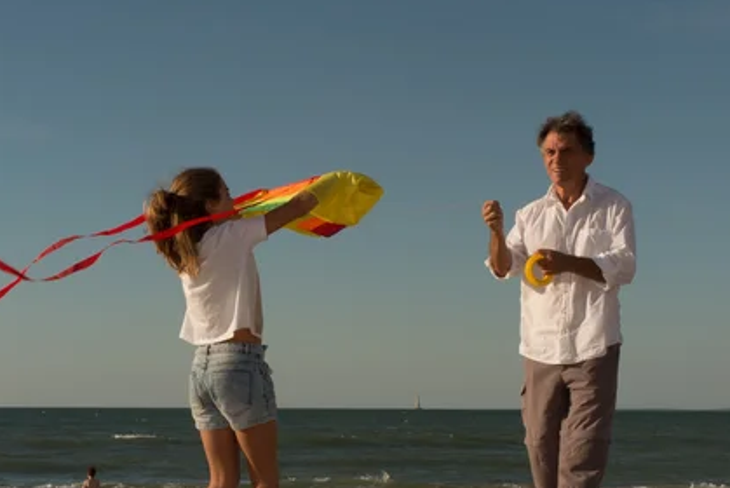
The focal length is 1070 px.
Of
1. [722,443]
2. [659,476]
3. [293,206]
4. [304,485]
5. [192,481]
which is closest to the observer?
[293,206]

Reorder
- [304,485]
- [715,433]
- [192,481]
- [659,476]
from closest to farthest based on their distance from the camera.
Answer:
[304,485] < [192,481] < [659,476] < [715,433]

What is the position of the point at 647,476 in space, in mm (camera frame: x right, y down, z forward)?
(8214, 6768, 30815)

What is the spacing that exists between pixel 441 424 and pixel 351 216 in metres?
76.0

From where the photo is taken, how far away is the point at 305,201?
4253 millimetres

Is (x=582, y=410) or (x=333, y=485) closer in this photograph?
(x=582, y=410)

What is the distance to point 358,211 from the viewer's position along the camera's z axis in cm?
483

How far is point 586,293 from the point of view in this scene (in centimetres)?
471

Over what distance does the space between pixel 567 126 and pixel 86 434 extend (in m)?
51.9

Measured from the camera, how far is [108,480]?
2848 centimetres

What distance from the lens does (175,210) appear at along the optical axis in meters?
4.29

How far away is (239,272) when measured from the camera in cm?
421

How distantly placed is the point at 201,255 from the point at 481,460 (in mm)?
31677

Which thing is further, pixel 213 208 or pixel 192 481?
pixel 192 481

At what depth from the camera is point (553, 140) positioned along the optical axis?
193 inches

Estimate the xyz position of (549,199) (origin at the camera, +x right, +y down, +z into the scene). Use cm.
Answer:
(87, -21, 501)

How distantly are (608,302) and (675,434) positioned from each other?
56.4 metres

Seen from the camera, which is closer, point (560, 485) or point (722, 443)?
point (560, 485)

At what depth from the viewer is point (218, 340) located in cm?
420

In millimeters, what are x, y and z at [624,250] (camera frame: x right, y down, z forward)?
(1138, 27, 4668)

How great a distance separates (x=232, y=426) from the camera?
4175 millimetres

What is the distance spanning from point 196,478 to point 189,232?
2595 cm

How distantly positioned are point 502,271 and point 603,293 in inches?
19.7
